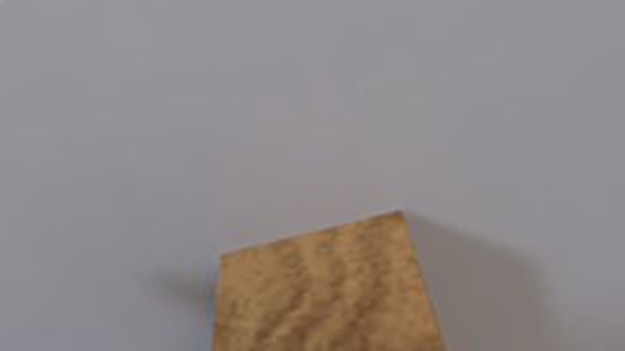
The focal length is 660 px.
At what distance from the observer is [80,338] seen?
14.6 centimetres

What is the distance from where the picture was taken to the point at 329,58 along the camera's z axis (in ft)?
0.373

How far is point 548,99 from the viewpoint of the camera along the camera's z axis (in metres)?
0.120

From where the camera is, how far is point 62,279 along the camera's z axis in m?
0.137

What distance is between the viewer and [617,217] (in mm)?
134
